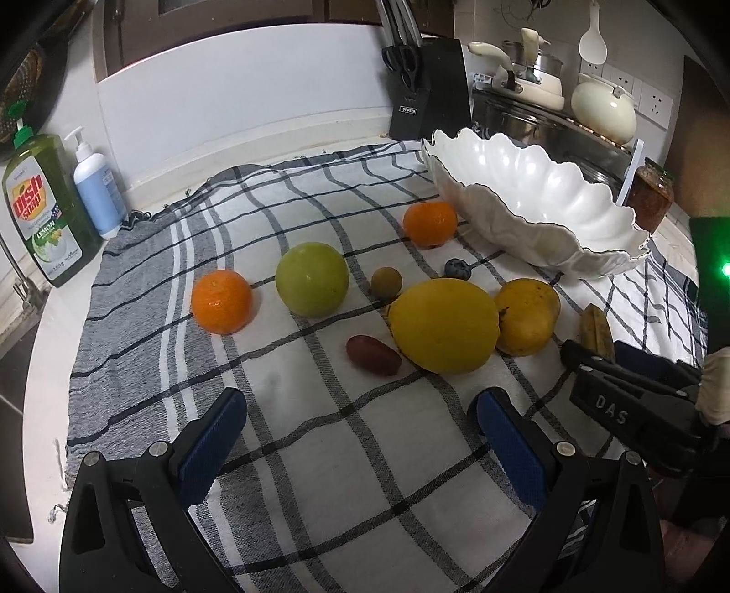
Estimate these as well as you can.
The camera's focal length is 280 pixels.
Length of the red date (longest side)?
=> Looks like 34 mm.
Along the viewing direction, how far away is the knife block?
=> Maybe 364 mm.
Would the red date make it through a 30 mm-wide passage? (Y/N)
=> Y.
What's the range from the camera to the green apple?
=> Its depth is about 165 mm.
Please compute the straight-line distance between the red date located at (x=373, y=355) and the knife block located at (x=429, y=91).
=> They're about 462 mm apart.
